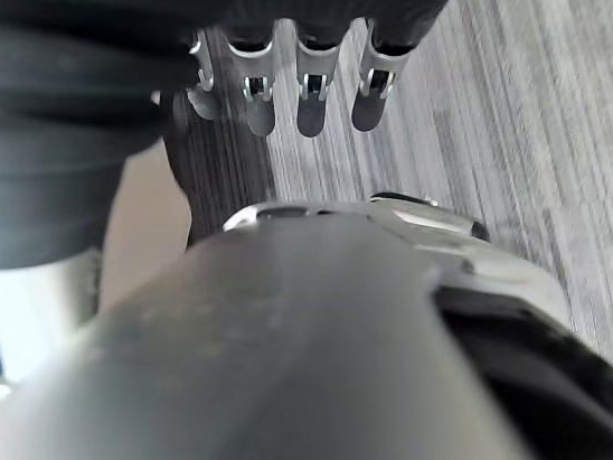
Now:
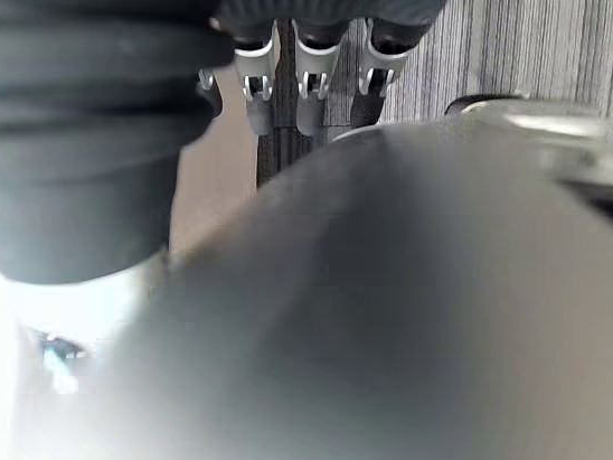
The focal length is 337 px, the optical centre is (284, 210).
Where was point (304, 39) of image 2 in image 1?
on the gripper
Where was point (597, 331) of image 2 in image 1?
out of view
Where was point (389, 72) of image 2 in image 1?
on the gripper
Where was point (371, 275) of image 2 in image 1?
out of view
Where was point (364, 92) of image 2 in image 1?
on the gripper
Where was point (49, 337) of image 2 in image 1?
moved
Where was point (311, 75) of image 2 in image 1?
on the gripper
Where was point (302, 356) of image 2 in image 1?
out of view
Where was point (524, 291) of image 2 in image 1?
out of view
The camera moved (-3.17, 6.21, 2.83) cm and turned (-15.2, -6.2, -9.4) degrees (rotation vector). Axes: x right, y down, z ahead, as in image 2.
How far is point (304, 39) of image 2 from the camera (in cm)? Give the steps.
Match in image 1: it moves with the camera, so can't triangulate
Estimated depth ≈ 12.3 cm
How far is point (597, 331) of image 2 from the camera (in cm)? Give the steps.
Match in image 1: out of view, so can't triangulate
Estimated depth ≈ 7.2 cm
